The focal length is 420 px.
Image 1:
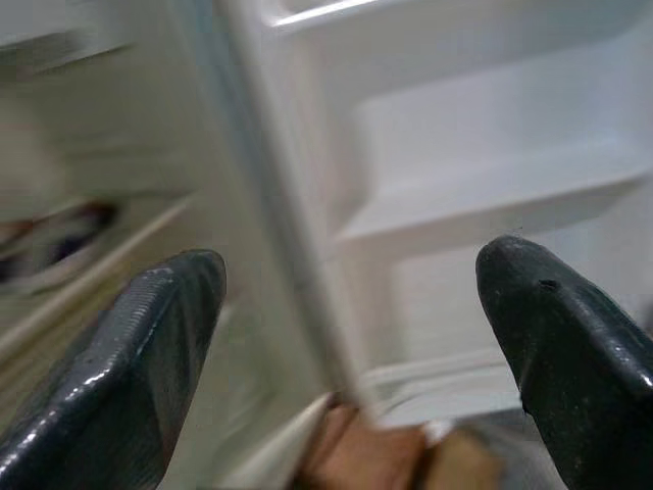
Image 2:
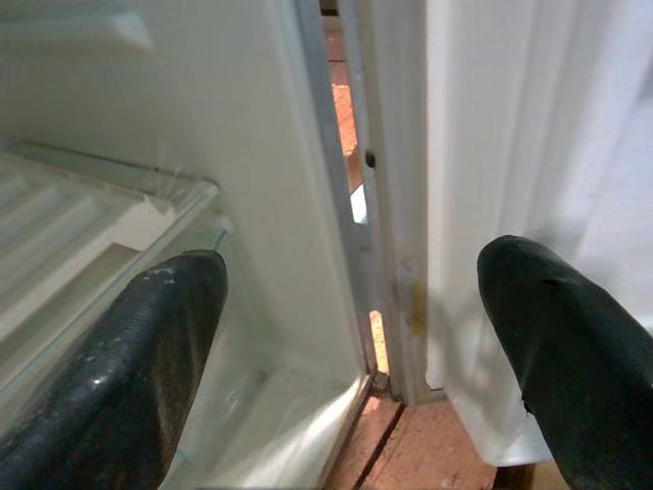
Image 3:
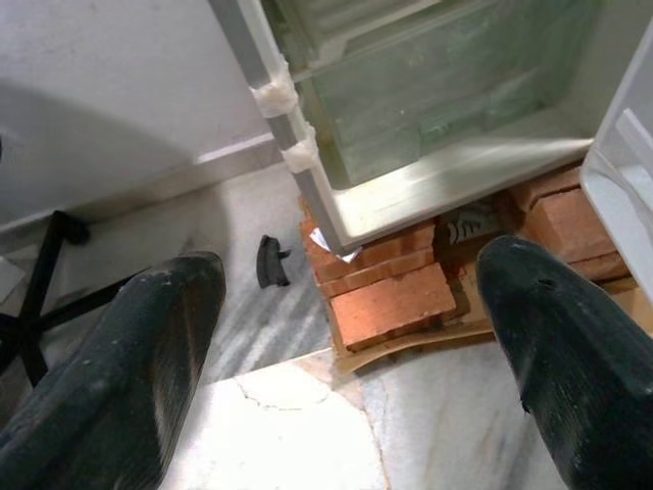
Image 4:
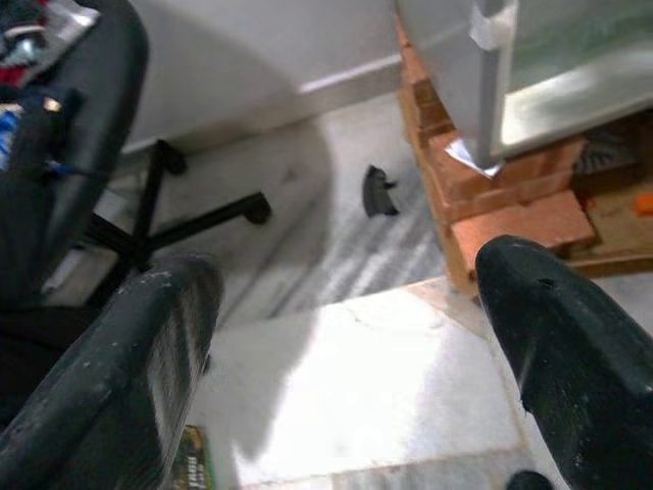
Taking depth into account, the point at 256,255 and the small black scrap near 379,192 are 0.30 m apart.
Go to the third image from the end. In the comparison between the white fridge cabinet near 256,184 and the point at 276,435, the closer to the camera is the white fridge cabinet near 256,184.
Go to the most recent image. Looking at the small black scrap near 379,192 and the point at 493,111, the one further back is the small black scrap near 379,192.
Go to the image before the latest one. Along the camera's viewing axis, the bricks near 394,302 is 0.73 m out.
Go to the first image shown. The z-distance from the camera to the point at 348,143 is 0.44 m.
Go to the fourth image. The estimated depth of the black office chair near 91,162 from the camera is 0.47 m.
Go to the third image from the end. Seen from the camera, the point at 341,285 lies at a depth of 0.31 m.
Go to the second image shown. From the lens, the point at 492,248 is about 0.10 m away.
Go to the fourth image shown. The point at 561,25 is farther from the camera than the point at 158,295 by 0.45 m.
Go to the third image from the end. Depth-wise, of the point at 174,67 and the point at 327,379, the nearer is the point at 174,67.
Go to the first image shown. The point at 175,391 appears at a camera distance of 0.07 m.
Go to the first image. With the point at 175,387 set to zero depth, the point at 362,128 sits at 0.36 m.
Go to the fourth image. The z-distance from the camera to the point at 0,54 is 0.49 m.
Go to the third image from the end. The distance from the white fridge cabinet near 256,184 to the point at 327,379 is 0.23 m.
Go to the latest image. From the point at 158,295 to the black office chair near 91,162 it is 0.48 m.
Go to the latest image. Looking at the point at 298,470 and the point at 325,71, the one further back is the point at 325,71.
